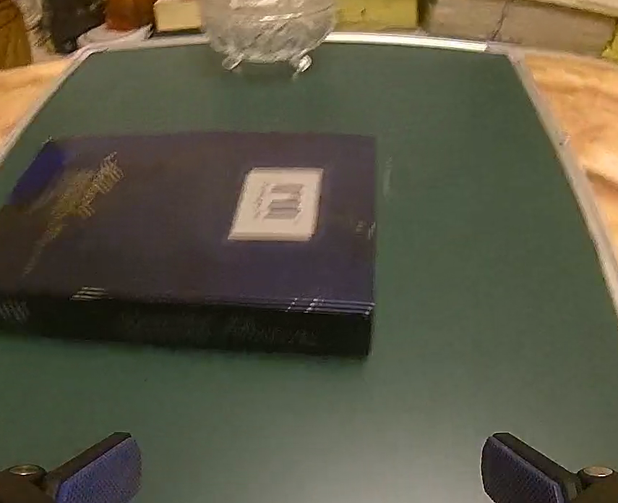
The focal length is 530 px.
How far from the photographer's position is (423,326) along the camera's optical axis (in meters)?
0.330

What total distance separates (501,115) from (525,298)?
0.241 m

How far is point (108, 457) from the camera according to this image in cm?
10.3

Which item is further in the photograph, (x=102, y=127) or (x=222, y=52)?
(x=222, y=52)

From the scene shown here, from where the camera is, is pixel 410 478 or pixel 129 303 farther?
pixel 129 303

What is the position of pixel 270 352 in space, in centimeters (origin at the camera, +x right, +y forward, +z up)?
(-2.3, 31.3, -5.9)

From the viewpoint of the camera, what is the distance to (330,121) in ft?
1.634

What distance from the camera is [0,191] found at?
44.8 cm

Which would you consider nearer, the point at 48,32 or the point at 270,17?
the point at 270,17

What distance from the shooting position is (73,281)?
300 mm

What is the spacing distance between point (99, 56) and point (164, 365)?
50.2 centimetres

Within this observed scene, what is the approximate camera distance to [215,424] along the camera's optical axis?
0.938 ft

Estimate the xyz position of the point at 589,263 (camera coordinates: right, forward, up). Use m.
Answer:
(0.208, 0.364, -0.005)

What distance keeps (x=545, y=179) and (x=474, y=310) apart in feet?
0.558

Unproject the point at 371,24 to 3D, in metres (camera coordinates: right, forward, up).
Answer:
(0.218, 1.786, 0.803)

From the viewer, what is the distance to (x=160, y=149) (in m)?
0.388

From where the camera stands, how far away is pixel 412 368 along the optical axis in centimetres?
30.9

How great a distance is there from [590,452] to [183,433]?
23.2 centimetres

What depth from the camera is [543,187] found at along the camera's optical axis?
0.426 meters

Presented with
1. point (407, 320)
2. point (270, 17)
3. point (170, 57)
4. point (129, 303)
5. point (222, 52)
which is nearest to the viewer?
point (129, 303)

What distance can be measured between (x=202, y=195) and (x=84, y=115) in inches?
10.75

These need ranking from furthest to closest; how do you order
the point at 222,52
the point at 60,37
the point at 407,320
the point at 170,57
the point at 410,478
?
the point at 60,37 → the point at 170,57 → the point at 222,52 → the point at 407,320 → the point at 410,478

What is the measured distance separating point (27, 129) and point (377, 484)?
1.650 ft
